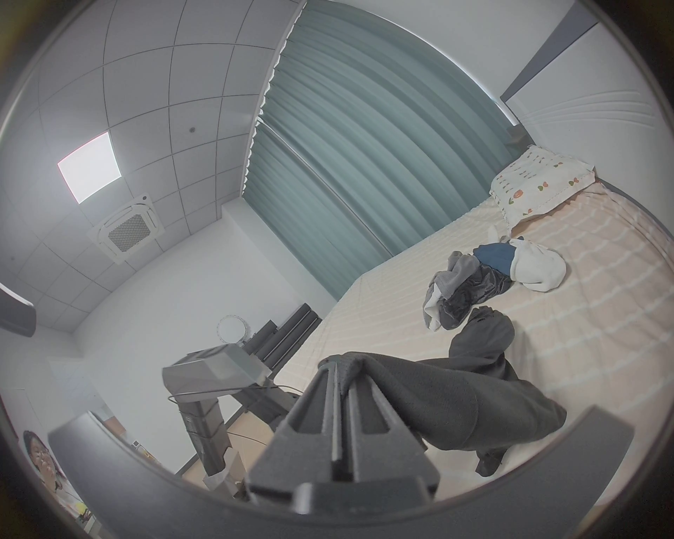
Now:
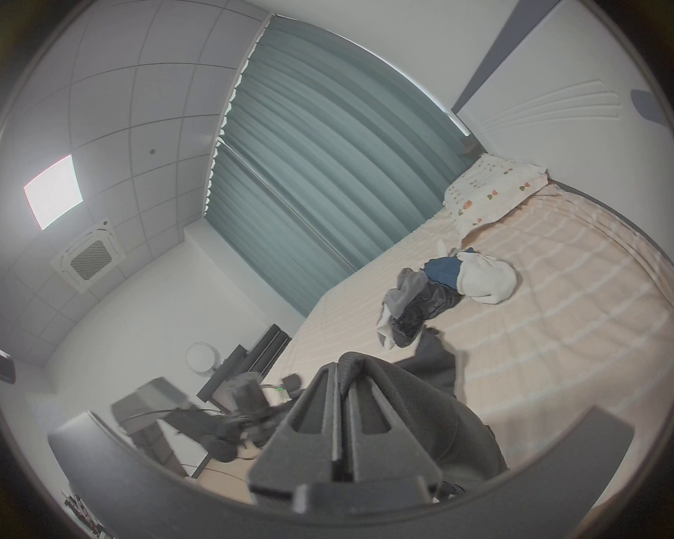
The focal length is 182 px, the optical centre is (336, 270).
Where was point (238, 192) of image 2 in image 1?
[277, 172]
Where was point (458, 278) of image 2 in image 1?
[512, 263]
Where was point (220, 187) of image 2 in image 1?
[259, 167]
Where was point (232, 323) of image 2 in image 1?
[264, 299]
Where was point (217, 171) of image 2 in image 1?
[256, 150]
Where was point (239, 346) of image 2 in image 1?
[270, 322]
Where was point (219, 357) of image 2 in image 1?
[250, 330]
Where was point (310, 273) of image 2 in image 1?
[345, 256]
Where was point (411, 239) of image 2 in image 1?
[455, 226]
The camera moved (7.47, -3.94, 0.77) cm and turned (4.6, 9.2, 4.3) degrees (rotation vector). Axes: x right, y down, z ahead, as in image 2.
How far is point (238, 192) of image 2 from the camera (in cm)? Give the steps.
In image 1: (277, 172)
Lens distortion: too large to triangulate
Depth by eye: about 226.6 cm
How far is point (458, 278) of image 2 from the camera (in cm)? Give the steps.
In image 1: (512, 263)
Lens distortion: too large to triangulate
Depth by eye: about 41.4 cm
